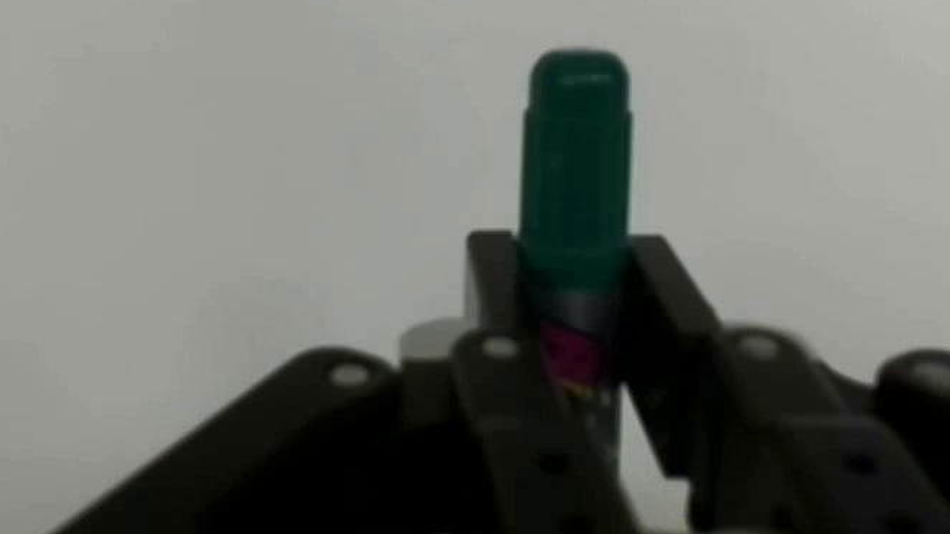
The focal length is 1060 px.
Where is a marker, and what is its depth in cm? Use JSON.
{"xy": [580, 123], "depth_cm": 15.6}
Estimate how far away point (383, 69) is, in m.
0.298
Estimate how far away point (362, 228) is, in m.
0.298
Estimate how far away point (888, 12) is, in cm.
32.0
